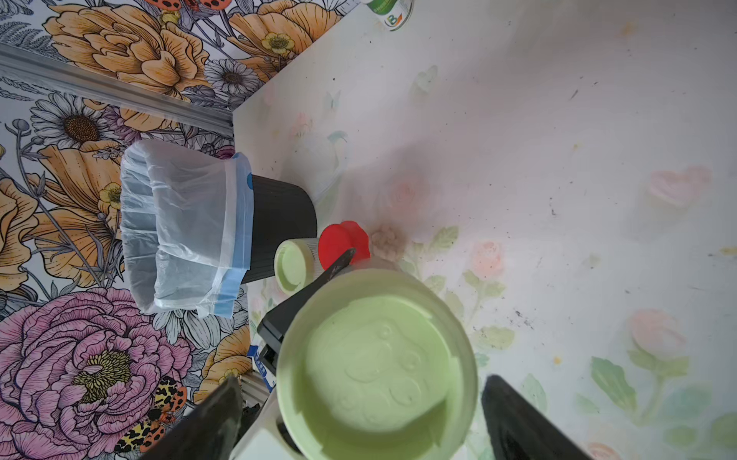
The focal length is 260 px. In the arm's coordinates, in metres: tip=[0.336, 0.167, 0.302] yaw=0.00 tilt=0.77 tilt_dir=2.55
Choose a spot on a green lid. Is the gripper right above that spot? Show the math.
Green lid: pixel (293, 259)
Going straight down, the gripper lands at: (511, 271)
Gap right in the picture: about -0.263 m
Gap up in the picture: about 0.004 m
Picture right, in the arm's axes = (cos(yaw), sin(yaw)) = (cos(0.00), sin(0.00)) = (1.000, 0.000)
Picture up, in the arm's axes = (-sin(yaw), cos(yaw)) = (0.000, 1.000)
Move = gap right * picture right + gap up * picture up = -0.263 * (1.000, 0.000) + 0.004 * (0.000, 1.000) = (-0.263, 0.004) m
New position = tip + move = (0.336, 0.167) + (-0.263, 0.004) = (0.073, 0.171) m
Length of the move = sqrt((-0.263)^2 + 0.004^2) = 0.263 m
Lined up (within 0.02 m)? 0.263 >= 0.02, so no
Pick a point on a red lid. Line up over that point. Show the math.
Red lid: pixel (344, 235)
Going straight down, the gripper lands at: (511, 271)
Gap right in the picture: about -0.163 m
Gap up in the picture: about 0.041 m
Picture right, in the arm's axes = (cos(yaw), sin(yaw)) = (cos(0.00), sin(0.00)) = (1.000, 0.000)
Picture up, in the arm's axes = (-sin(yaw), cos(yaw)) = (0.000, 1.000)
Move = gap right * picture right + gap up * picture up = -0.163 * (1.000, 0.000) + 0.041 * (0.000, 1.000) = (-0.163, 0.041) m
New position = tip + move = (0.336, 0.167) + (-0.163, 0.041) = (0.173, 0.208) m
Length of the move = sqrt((-0.163)^2 + 0.041^2) = 0.168 m
Already lined up (within 0.02 m)? 0.168 >= 0.02, so no
